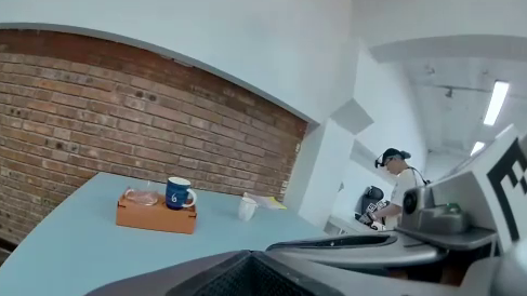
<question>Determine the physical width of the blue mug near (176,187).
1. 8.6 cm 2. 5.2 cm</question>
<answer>1. 8.6 cm</answer>
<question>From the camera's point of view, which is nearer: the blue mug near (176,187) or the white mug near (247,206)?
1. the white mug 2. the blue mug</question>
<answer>2. the blue mug</answer>
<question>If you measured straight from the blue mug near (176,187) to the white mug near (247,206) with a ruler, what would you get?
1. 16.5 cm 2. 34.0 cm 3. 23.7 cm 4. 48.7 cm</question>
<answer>2. 34.0 cm</answer>
